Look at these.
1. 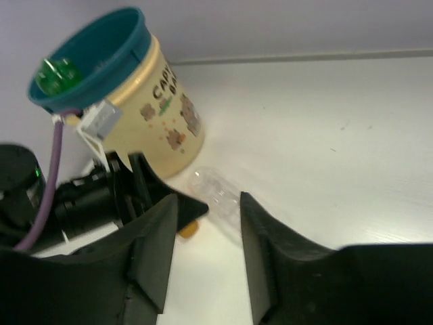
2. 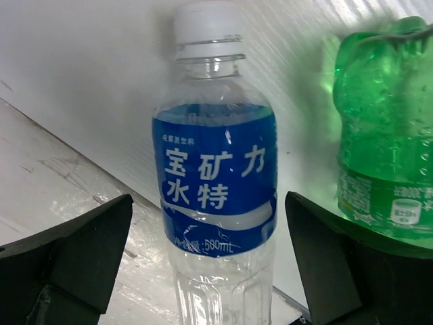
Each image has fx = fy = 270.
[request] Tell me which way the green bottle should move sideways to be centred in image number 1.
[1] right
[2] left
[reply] [1] right
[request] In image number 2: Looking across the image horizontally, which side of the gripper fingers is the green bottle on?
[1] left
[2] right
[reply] [2] right
